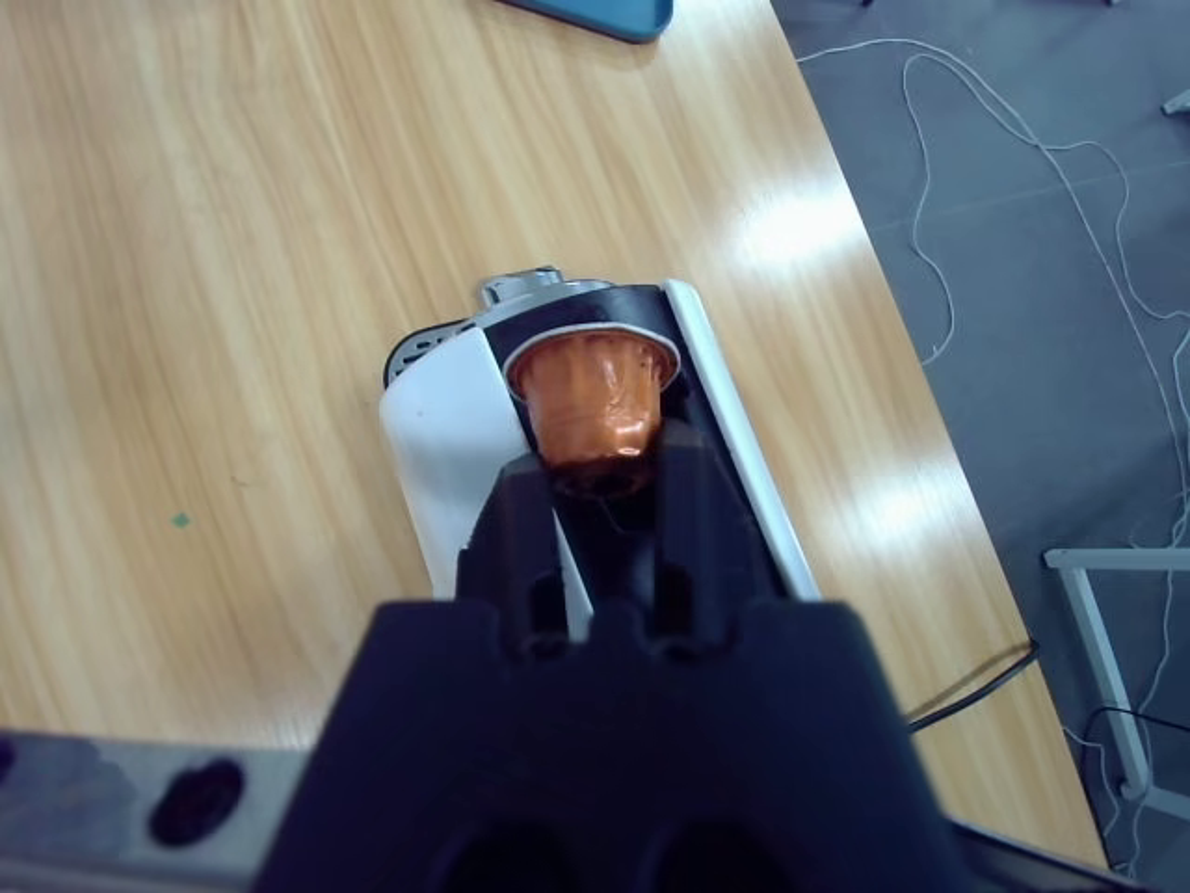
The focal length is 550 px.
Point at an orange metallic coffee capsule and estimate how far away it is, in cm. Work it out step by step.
Location: (592, 382)
Edge pixels: (561, 480), (603, 324)
Size in the image = sqrt((603 - 561)^2 + (480 - 324)^2) = 162 px
Physical size: about 3.4 cm
Depth = focal length * physical size / size in the image = 550 * 3.4 / 162 = 11.5 cm
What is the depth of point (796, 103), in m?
0.469
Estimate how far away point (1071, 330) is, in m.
1.758
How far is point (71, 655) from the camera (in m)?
0.258
